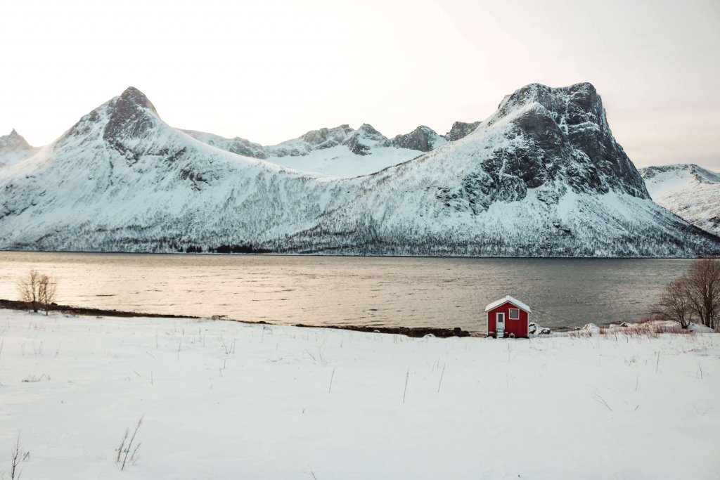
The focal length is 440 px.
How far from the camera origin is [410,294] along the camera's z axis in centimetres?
6738

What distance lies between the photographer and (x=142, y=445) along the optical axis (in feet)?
23.1

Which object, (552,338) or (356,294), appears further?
(356,294)

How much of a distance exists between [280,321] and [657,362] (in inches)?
1354

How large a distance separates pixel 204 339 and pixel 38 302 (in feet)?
71.6

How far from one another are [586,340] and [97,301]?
182 feet

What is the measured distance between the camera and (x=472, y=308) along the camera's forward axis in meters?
53.3

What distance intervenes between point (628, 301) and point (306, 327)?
52.6 metres

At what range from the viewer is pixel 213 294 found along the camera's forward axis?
6556cm

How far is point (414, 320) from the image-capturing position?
4553 cm

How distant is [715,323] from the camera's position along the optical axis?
3497 cm

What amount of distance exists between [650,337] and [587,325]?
538 inches

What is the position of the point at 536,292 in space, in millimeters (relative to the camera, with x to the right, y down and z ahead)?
(29728, 8865, 73250)

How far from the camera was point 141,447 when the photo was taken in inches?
274

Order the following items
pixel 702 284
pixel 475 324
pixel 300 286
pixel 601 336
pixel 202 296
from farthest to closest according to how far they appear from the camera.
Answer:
1. pixel 300 286
2. pixel 202 296
3. pixel 475 324
4. pixel 702 284
5. pixel 601 336

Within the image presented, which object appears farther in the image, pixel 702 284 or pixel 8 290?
pixel 8 290

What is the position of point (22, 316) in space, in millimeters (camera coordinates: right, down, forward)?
(-19308, 4389, 24953)

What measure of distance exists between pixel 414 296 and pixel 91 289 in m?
51.1

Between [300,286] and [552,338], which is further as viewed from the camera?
[300,286]

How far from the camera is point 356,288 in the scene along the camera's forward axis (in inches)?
3009

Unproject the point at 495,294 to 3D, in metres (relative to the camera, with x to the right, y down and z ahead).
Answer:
(21.36, 8.54, 68.75)

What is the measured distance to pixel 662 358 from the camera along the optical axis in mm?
16531

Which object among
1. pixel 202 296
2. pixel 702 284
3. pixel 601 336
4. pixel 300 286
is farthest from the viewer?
pixel 300 286
